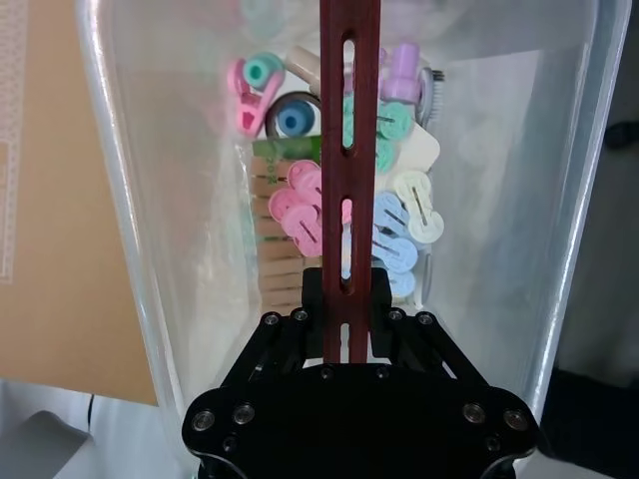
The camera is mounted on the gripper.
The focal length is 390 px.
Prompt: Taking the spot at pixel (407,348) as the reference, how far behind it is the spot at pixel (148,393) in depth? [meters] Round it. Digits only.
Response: 0.37

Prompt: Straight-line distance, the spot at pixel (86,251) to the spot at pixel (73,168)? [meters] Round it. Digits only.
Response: 0.10

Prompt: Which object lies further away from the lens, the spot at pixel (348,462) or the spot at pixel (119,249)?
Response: spot at pixel (119,249)

